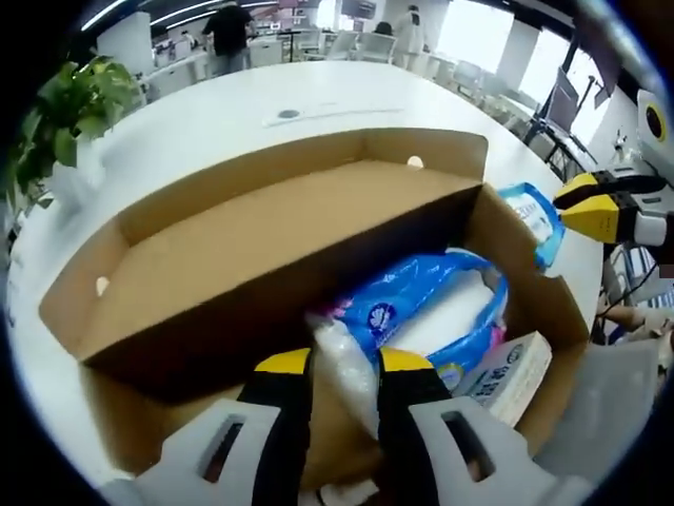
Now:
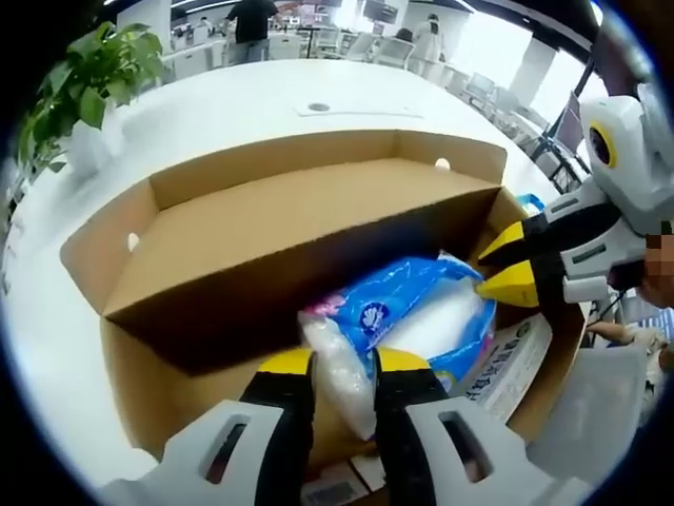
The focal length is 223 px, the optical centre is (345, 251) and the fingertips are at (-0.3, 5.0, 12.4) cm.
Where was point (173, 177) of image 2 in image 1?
[139, 213]
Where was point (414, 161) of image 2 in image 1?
[387, 162]
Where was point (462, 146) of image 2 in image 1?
[434, 140]
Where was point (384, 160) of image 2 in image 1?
[353, 166]
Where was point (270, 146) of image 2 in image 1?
[234, 164]
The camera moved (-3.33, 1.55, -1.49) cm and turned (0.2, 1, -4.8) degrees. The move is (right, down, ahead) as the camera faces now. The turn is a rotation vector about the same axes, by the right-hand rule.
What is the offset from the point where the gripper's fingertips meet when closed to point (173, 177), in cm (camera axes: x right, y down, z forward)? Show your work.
Same point in image 1: (139, 213)
Lens distortion: too large to triangulate
Estimated depth ≈ 15.8 cm
Right of the camera ≈ -16.6 cm
Down from the camera ≈ -7.1 cm
Offset = (right, down, depth) - fingertips = (-16.6, -7.1, 15.8) - (-0.3, 5.0, 12.4) = (-16.3, -12.1, 3.4) cm
Between the fingers? no
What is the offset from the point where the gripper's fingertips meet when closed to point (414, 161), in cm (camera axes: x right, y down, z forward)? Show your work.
Same point in image 1: (387, 162)
Lens distortion: too large to triangulate
Estimated depth ≈ 24.3 cm
Right of the camera ≈ 8.3 cm
Down from the camera ≈ -10.7 cm
Offset = (right, down, depth) - fingertips = (8.3, -10.7, 24.3) - (-0.3, 5.0, 12.4) = (8.6, -15.7, 11.9) cm
Between the fingers? no
